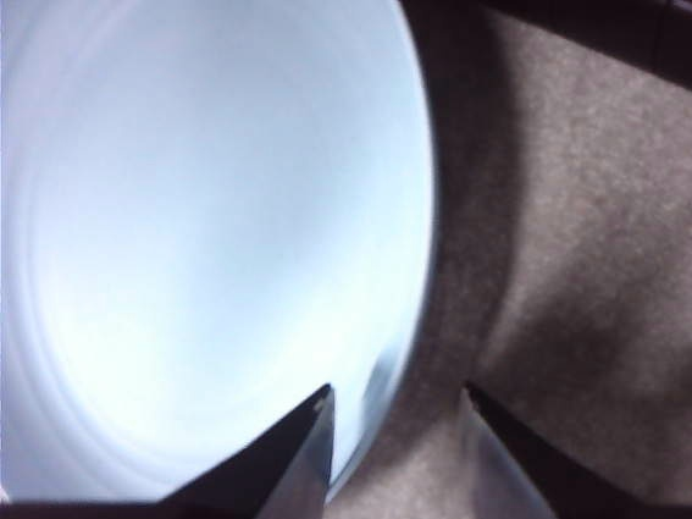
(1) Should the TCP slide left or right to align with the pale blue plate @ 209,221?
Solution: left
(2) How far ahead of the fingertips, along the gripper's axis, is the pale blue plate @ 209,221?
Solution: around 1.7 in
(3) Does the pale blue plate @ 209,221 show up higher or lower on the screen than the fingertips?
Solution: higher
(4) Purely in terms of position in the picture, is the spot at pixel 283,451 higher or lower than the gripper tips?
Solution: lower
